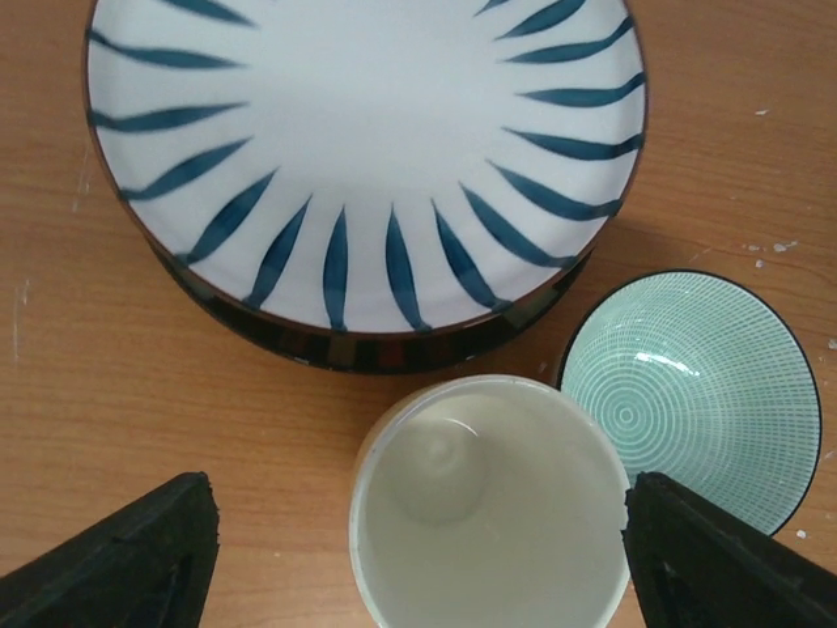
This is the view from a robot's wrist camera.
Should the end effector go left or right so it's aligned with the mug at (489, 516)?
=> right
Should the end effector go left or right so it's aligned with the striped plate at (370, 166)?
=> left
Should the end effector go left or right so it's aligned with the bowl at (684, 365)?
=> right
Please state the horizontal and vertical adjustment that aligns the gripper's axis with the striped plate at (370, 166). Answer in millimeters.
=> left: 19, up: 42
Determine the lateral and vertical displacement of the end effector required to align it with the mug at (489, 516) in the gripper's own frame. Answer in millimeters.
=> right: 31, down: 105
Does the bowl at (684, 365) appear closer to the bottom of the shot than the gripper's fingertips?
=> no
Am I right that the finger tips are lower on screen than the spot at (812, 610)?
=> no
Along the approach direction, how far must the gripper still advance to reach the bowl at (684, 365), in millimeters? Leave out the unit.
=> 140
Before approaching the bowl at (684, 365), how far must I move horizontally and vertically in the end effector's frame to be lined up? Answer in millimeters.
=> right: 126, down: 52
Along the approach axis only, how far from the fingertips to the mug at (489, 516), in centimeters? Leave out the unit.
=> 9.8
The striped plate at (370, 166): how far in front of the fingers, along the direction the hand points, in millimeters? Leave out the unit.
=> 122
